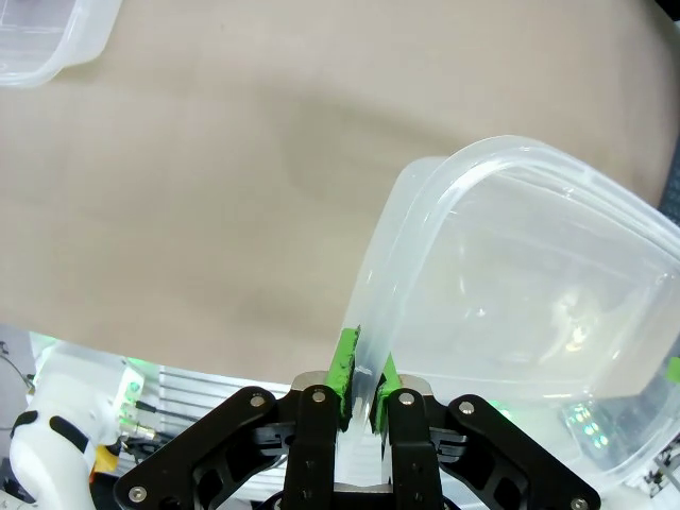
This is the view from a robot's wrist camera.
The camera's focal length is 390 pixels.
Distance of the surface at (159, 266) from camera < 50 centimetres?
Yep.

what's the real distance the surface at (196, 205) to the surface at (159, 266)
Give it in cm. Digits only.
7.0

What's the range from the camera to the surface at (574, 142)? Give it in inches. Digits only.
13.8

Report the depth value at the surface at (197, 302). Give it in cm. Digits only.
35.6

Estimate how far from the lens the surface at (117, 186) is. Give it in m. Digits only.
0.298

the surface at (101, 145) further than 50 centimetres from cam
Nope.

